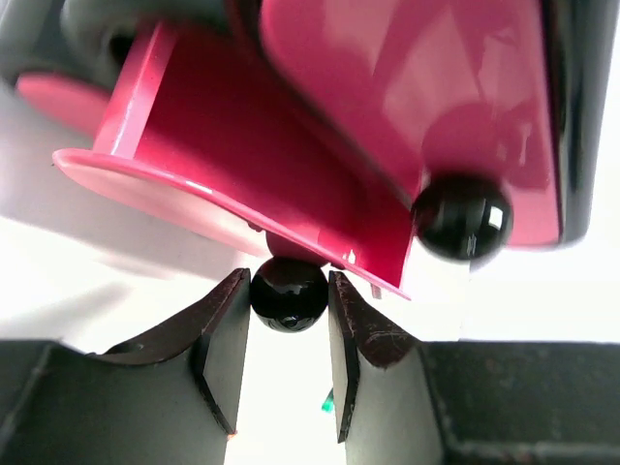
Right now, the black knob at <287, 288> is fourteen millimetres from the gripper tips.
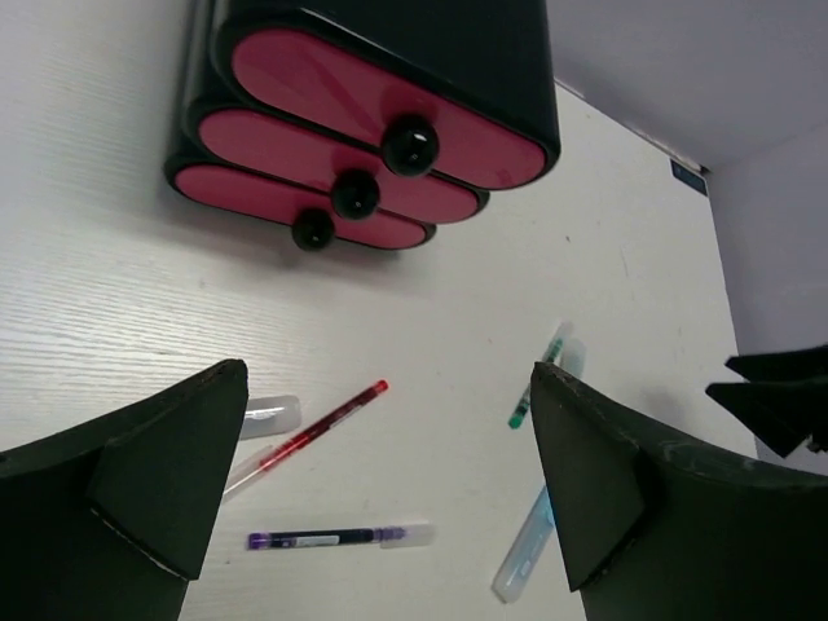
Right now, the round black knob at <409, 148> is one hundred forty-three millimetres from the gripper tips.
